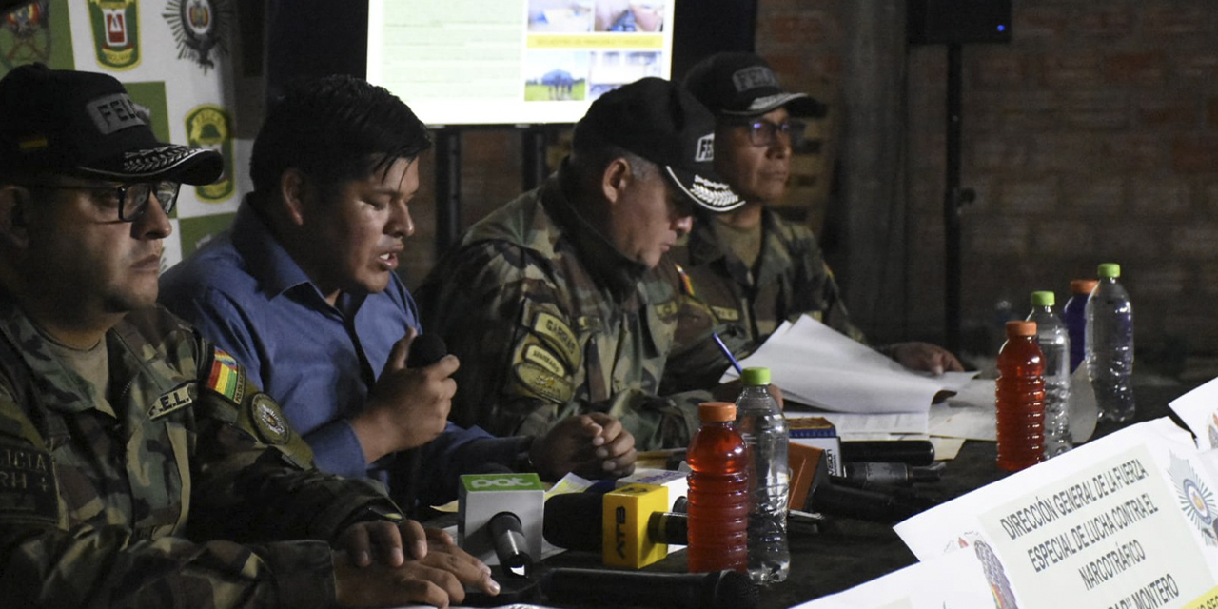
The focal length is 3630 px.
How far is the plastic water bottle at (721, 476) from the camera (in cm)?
357.1
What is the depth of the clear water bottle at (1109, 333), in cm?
457.9
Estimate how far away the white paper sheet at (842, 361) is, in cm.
449.3
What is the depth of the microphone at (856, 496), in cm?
377.8
